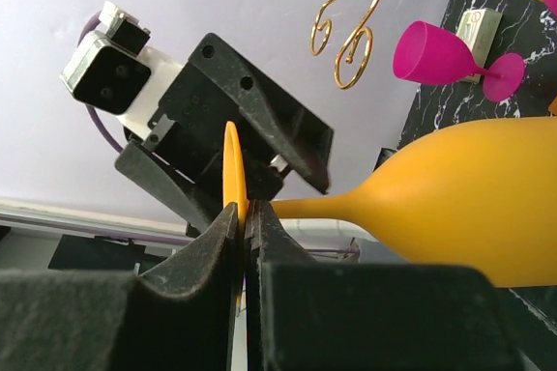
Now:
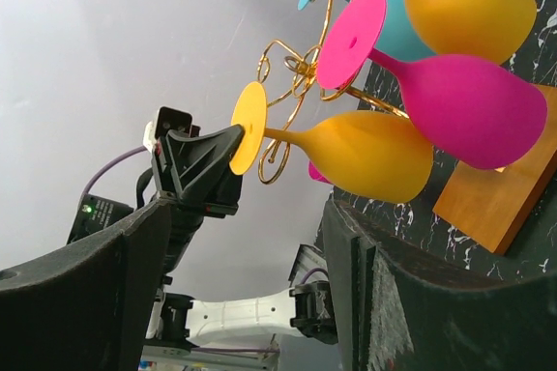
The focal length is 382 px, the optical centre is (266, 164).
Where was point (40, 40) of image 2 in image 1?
out of view
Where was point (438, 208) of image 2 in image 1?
[556, 106]
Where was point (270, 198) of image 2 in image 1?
[348, 100]
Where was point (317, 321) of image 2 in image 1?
hidden
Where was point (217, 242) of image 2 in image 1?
hidden
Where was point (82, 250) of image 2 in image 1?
on the gripper
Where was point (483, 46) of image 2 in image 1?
out of view
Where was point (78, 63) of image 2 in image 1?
out of view
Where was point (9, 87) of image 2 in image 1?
[75, 0]
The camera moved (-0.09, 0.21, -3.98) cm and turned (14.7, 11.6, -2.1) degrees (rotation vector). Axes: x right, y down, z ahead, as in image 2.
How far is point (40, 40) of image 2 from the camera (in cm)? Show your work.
Match in image 1: out of view, so can't triangulate
Depth ≈ 70.4 cm
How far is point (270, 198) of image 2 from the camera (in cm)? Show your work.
Match in image 1: (348, 100)
Lens distortion: small
Corrected for the turn = (348, 100) rotated by (-14.7, -11.6, 2.1) degrees = (269, 201)
Parallax in y = 201 - 198 = 3 px, too small to triangulate
Depth ≈ 88.6 cm
